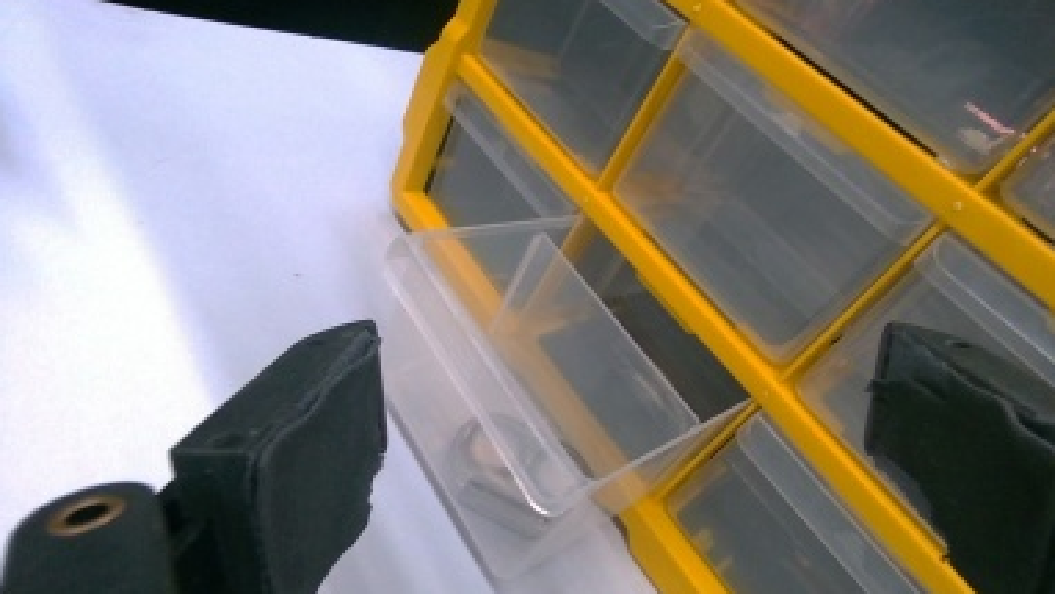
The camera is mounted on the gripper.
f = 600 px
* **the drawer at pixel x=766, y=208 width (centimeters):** 10.9
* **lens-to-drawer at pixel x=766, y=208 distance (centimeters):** 23.5
